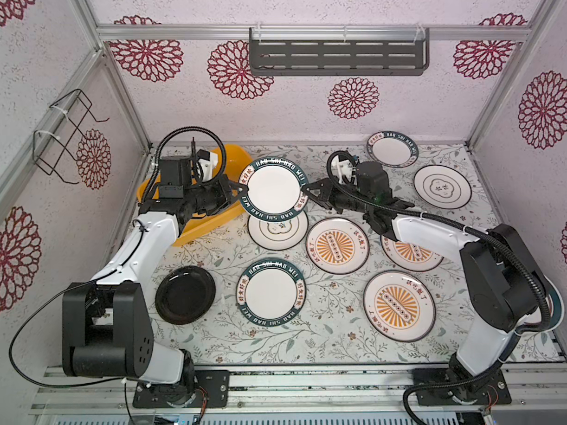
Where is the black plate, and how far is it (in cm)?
(186, 292), 88.3 cm
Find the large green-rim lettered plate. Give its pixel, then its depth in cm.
(270, 292), 89.3 cm
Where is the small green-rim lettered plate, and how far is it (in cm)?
(391, 148), 123.1 cm
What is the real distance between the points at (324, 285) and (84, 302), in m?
0.599
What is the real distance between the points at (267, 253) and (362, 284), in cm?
27.1
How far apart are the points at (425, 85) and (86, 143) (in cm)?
102.7
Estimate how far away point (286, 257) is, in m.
0.962
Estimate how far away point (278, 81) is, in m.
1.112
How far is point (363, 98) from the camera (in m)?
1.162
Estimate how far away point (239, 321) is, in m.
0.852
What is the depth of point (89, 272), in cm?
47.2
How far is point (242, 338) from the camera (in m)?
0.827
